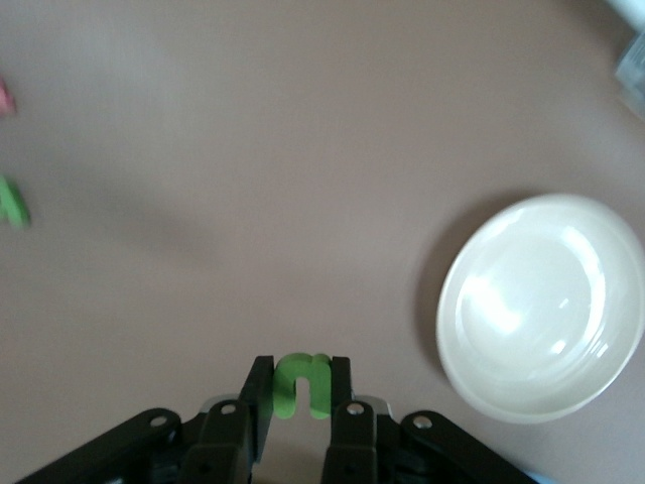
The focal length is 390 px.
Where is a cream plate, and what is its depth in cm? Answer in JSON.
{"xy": [540, 317], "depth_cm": 35.6}
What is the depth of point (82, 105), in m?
0.29
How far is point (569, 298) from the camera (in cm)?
35.7
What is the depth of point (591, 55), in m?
0.34
